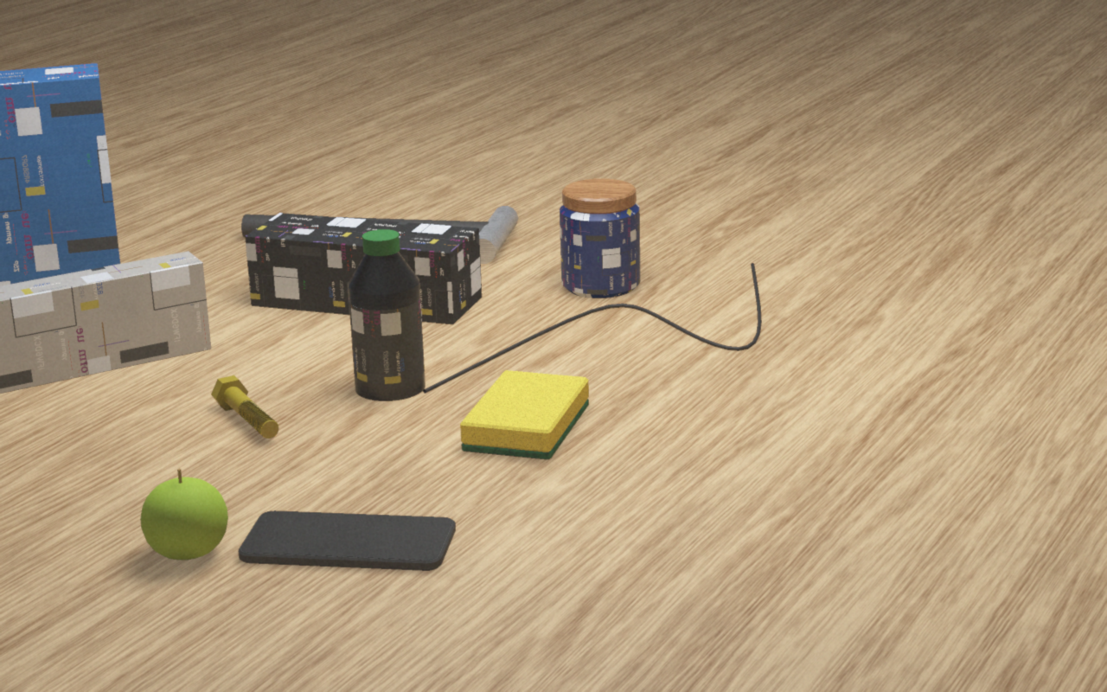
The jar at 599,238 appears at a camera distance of one hundred eighty-one centimetres.
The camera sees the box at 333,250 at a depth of one hundred seventy-nine centimetres.
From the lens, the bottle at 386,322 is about one hundred fifty-nine centimetres away.
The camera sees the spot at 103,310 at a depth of one hundred sixty-eight centimetres.
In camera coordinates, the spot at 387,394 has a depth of one hundred sixty-one centimetres.
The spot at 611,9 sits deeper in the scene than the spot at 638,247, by one hundred twenty-five centimetres.
